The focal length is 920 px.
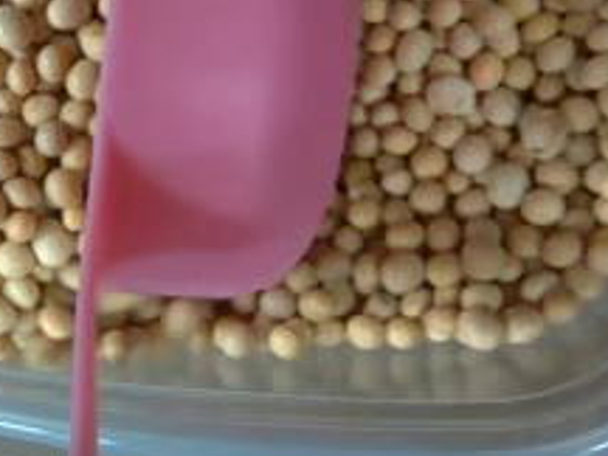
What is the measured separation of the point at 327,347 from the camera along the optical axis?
0.544 ft

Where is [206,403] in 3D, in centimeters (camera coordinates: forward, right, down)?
(15.7, -1.7, 3.0)

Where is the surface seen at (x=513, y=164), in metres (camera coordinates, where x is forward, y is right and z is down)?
(0.171, 0.035, -0.011)

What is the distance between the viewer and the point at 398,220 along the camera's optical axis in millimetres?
168

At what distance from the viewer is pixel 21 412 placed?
0.155m

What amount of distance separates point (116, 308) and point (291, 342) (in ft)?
0.101

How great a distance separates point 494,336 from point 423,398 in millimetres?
19

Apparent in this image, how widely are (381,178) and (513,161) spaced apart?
2.3cm

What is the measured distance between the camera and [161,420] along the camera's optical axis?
0.155m

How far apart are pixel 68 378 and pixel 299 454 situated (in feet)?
0.138

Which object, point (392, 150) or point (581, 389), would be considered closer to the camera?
point (581, 389)

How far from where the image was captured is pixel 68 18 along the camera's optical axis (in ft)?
0.505

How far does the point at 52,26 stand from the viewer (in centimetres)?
15.5

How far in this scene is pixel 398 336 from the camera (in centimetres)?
16.7

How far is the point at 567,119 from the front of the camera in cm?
17.0

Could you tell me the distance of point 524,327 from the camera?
0.167 m

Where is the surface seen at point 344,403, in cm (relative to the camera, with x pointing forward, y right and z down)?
(15.6, 0.6, 2.9)

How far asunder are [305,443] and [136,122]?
0.062m
